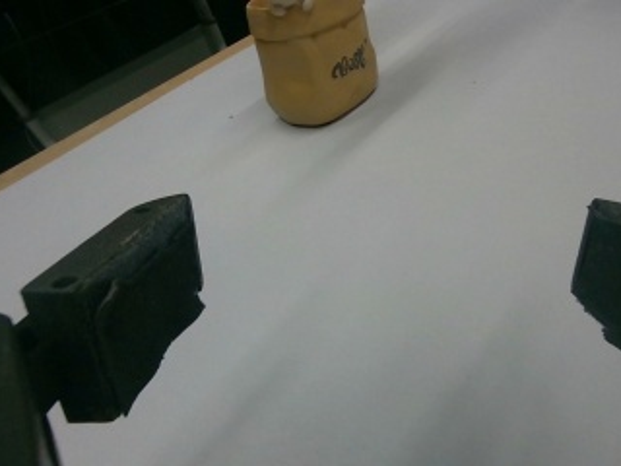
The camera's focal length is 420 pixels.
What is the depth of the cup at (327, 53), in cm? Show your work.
True span ≈ 7.7 cm
Edge pixels: (262, 68), (372, 44)
Apparent span = √((372 − 262)² + (68 − 44)²) = 113 px
Depth = focal length × true span / apparent span = 420 × 7.7 / 113 = 28.6 cm
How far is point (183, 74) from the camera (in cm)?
49.5
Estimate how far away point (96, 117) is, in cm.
149.8
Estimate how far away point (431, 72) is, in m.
0.319
